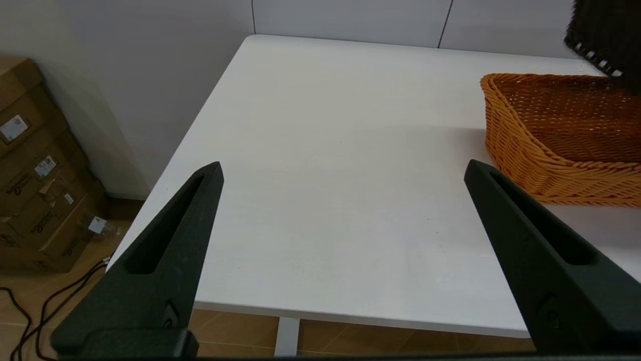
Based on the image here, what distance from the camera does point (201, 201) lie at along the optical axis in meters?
0.095

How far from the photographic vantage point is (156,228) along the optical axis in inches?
3.31

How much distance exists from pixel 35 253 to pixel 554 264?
52.27 inches

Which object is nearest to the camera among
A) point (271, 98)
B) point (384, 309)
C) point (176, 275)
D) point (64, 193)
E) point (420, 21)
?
point (176, 275)

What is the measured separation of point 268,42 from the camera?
2.207 ft

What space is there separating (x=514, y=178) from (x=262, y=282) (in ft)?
1.032

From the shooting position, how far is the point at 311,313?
0.286 meters

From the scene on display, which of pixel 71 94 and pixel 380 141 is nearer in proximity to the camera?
pixel 380 141

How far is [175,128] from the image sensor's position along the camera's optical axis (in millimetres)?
934

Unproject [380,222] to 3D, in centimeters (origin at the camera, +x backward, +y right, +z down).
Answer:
(-36.0, 6.1, 4.2)

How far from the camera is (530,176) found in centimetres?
35.5

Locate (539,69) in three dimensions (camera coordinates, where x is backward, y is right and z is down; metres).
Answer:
(-0.666, 0.445, -0.239)

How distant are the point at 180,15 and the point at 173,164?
469 millimetres

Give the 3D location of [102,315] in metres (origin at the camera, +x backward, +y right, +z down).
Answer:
(-0.062, -0.043, 0.025)

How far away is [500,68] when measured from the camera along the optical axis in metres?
0.655

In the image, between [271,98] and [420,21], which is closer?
[271,98]

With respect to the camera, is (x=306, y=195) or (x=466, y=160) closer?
(x=306, y=195)

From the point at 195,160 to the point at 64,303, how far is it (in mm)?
968

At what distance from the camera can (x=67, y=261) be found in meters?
1.083

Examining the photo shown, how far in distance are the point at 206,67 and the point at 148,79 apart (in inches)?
6.56

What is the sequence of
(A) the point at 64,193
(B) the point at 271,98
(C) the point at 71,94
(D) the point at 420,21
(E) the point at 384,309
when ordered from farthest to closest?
1. (A) the point at 64,193
2. (C) the point at 71,94
3. (D) the point at 420,21
4. (B) the point at 271,98
5. (E) the point at 384,309

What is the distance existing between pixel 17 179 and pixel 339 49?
0.935 metres

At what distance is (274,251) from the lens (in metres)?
0.325
